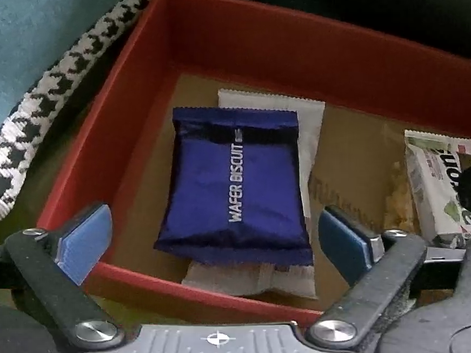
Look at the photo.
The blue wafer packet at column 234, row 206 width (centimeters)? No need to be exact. 7
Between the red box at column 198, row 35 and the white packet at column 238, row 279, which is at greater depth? red box
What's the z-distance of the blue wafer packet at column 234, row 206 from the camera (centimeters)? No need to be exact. 20
